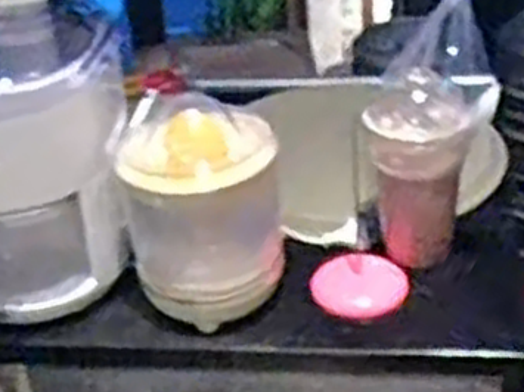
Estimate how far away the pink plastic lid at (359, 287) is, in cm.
96.2
